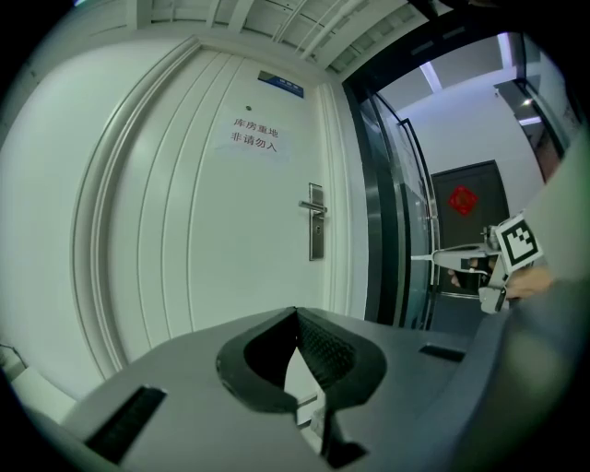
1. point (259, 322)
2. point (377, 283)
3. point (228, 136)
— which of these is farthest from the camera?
point (377, 283)

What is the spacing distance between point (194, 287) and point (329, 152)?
2.684ft

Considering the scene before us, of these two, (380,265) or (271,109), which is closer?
(271,109)

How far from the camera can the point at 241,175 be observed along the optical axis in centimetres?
45.0

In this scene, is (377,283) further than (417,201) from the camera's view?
No

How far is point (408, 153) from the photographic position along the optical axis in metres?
0.969

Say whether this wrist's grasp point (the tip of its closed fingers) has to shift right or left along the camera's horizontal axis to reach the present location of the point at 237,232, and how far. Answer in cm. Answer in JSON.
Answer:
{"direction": "left", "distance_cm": 20.1}

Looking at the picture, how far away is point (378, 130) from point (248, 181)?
99.9 cm

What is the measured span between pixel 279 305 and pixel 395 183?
34.05 inches

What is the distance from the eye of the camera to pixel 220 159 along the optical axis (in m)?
0.414

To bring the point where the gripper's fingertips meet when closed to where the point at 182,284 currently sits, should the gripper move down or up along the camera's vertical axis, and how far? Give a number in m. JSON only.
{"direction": "down", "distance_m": 0.089}

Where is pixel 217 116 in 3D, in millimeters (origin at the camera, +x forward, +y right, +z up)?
(404, -316, 477)

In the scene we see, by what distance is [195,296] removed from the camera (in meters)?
0.346

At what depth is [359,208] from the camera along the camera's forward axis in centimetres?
72.6

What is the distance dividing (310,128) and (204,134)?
0.528 m

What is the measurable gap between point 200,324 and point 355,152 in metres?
1.151

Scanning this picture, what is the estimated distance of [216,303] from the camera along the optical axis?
1.227ft

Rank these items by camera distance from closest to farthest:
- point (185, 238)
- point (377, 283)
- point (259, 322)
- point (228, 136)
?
point (259, 322) → point (185, 238) → point (228, 136) → point (377, 283)

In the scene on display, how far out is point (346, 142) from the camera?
742 mm

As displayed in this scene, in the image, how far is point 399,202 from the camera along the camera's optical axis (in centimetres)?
65.4

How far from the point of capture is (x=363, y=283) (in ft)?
2.292

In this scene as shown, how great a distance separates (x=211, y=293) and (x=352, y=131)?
3.992 ft

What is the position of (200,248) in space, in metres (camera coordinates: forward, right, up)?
(0.369, -0.289, -0.037)

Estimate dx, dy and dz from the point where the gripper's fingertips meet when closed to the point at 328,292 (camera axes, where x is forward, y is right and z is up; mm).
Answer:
(472, 133, -197)

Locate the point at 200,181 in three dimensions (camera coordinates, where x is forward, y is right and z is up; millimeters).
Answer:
(379, -310, 178)

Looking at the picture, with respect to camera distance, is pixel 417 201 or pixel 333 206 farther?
pixel 417 201

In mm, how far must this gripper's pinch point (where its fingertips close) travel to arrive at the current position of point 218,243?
383
